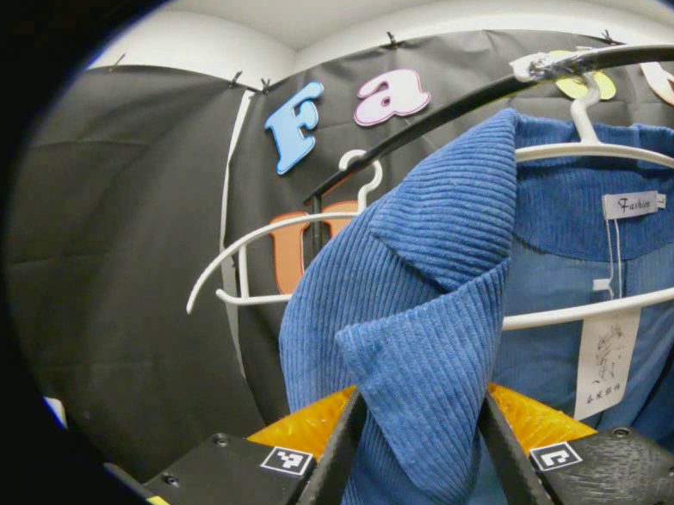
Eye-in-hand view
What's the depth to the point at (219,191)? Roughly is fine. Say it as you would aloud. Eighty-three centimetres
What's the depth to the point at (553,75)? Roughly is fine. Say it as you would aloud. Nine centimetres
What's the depth to the point at (371,339)? Roughly is fine. Say it as you would aloud. Nine centimetres
What's the depth to the point at (400,218)? Roughly is fine. Say it as you would aloud. Eleven centimetres
What's the depth to the point at (331,300)? Roughly is fine. Say it as you would aloud. Thirteen centimetres
What's the depth to the point at (586,150)? Roughly is fine. Say it as you would aloud. Eight centimetres
